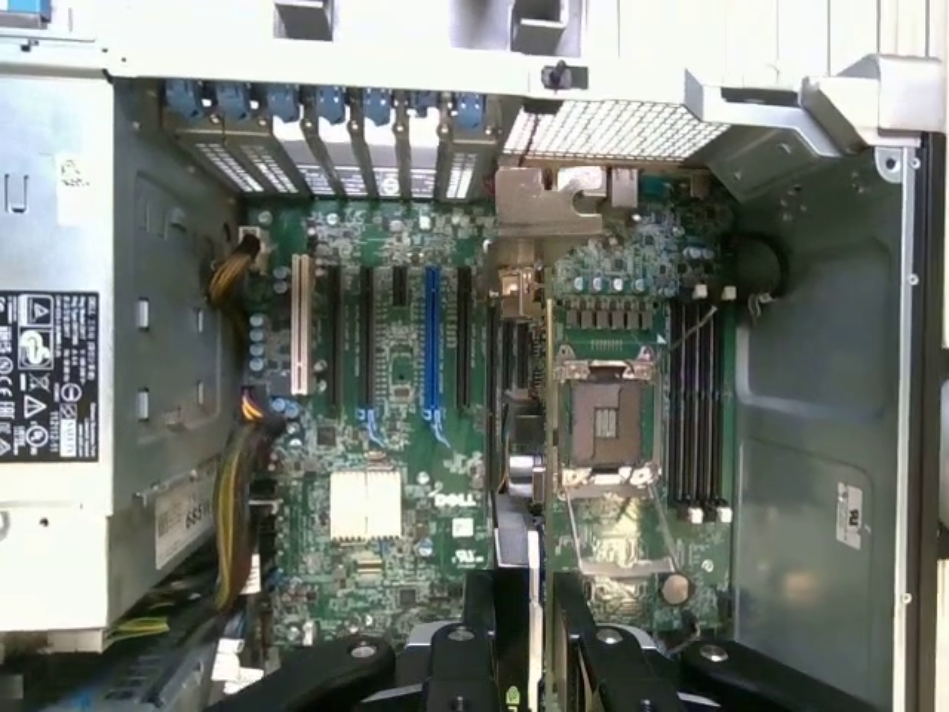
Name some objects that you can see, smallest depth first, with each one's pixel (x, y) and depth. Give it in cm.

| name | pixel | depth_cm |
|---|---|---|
| black cable bundle | [252, 441] | 29.2 |
| black cable bundle | [224, 281] | 29.9 |
| black RAM slot | [366, 304] | 36.4 |
| black RAM slot | [334, 275] | 36.4 |
| green motherboard | [383, 485] | 36.6 |
| black RAM slot | [399, 275] | 36.8 |
| blue expansion slot | [432, 396] | 36.8 |
| black RAM slot | [464, 282] | 37.2 |
| black RAM slot | [493, 324] | 37.9 |
| black RAM slot | [507, 331] | 38.0 |
| black RAM slot | [524, 346] | 38.1 |
| CPU socket | [611, 410] | 38.9 |
| black RAM slot | [673, 459] | 39.1 |
| black RAM slot | [693, 344] | 39.3 |
| black RAM slot | [705, 337] | 39.3 |
| black RAM slot | [718, 376] | 39.5 |

